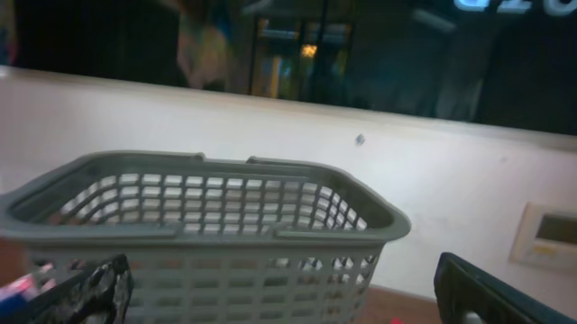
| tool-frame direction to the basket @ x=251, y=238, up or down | down |
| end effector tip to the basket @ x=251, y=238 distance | 18.8 centimetres |
